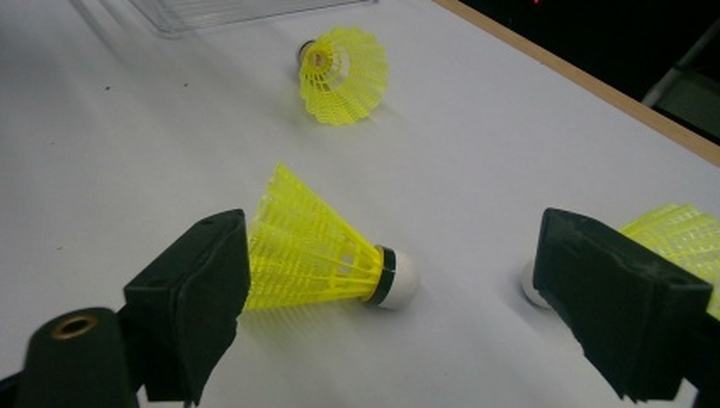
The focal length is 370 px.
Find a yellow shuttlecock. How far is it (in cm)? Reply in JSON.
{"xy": [343, 63], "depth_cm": 27.4}
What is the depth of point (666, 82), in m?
1.311
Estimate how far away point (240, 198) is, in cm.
20.3
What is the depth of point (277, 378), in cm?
14.7
